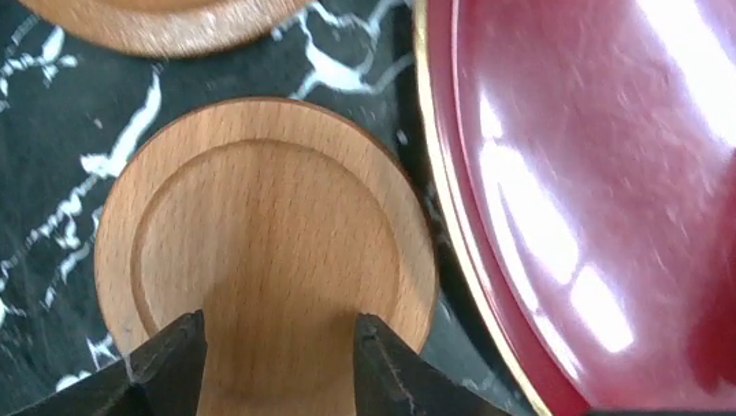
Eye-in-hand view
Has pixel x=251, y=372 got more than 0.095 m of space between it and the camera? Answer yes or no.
Yes.
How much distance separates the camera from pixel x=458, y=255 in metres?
Somewhere near 0.145 m.
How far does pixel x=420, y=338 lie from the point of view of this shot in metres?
I'd estimate 0.151 m.
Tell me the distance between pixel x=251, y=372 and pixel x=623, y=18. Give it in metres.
My estimate is 0.126 m.
